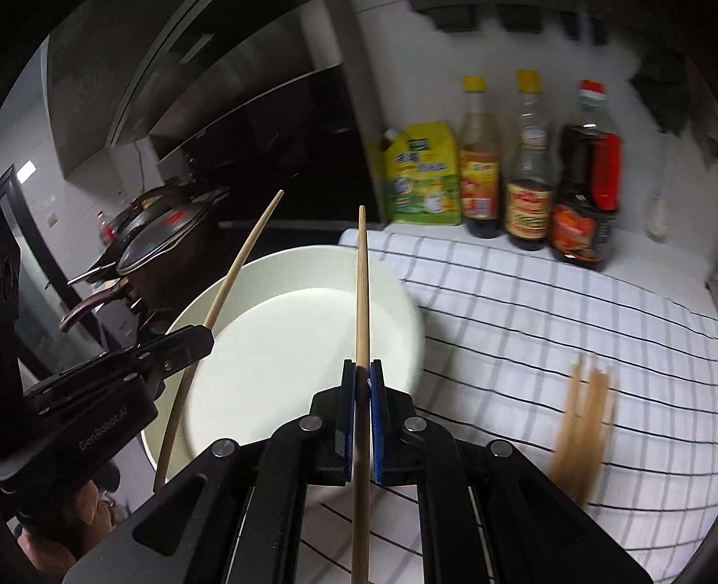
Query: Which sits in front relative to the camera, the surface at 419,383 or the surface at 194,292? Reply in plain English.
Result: Closer: the surface at 419,383
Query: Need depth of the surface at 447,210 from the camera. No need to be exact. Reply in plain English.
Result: The surface at 447,210 sits about 42 centimetres away.
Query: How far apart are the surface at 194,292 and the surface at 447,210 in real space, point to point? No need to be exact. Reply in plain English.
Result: About 41 centimetres.
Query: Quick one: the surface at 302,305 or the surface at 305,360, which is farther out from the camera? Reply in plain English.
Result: It would be the surface at 302,305.
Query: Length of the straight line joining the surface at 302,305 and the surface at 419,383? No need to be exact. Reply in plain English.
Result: About 17 centimetres apart.
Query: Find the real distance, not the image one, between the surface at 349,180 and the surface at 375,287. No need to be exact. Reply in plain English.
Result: It comes to 25 centimetres.
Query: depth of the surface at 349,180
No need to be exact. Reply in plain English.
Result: Somewhere near 43 centimetres.
